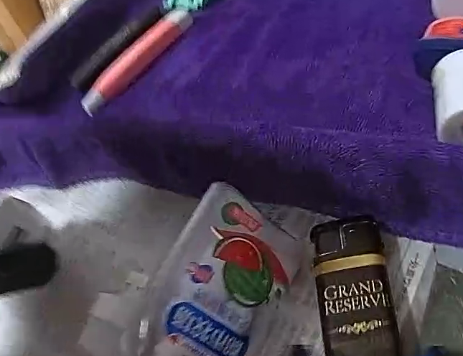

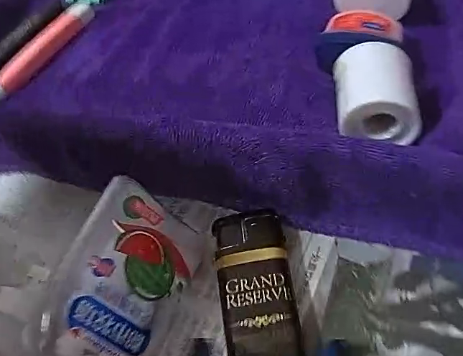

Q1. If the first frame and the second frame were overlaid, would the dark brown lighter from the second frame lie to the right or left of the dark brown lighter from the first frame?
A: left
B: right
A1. A

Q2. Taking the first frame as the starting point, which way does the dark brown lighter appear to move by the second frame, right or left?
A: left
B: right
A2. A

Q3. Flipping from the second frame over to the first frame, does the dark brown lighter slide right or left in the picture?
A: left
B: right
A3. B

